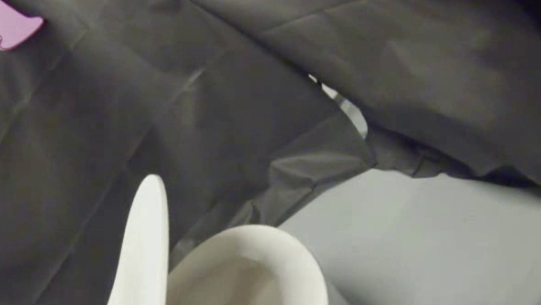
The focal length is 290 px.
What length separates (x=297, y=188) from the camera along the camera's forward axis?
111.1 centimetres

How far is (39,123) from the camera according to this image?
2.234ft

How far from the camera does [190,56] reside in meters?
0.871

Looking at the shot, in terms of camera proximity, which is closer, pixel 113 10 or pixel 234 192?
pixel 113 10

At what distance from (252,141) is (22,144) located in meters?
0.772

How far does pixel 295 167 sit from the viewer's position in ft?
3.583

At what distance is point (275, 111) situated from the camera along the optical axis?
3.284 feet

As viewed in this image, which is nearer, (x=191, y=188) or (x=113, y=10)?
(x=113, y=10)

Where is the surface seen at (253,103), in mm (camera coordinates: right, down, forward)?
(-49, -187, 977)

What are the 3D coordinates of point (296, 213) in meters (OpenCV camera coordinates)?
(0.107, 0.259, 1.113)

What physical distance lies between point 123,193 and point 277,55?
72.3 cm

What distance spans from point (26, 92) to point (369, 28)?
92.4cm

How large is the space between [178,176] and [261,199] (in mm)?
357

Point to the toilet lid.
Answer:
(139, 264)

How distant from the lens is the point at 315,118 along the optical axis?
1028mm

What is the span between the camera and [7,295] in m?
0.615

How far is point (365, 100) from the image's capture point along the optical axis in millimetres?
759
